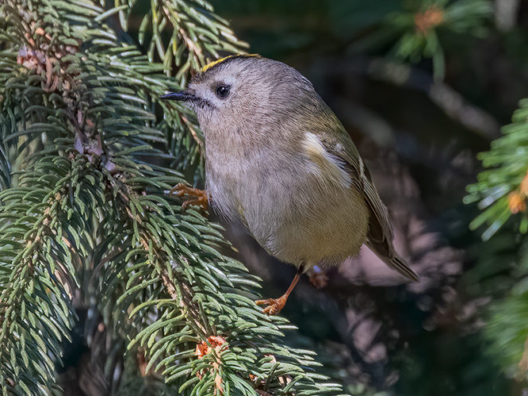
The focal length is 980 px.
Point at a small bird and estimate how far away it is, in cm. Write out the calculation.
Location: (285, 168)
Endpoints: (207, 66), (407, 278)
Apparent span = sqrt((407 - 207)**2 + (278 - 66)**2) = 291 px
Actual span ~ 7.8 cm
Depth = focal length * actual span / apparent span = 980 * 7.8 / 291 = 26.3 cm
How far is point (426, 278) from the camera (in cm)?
30.9
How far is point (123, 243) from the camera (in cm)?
21.4
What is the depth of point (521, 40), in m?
0.34
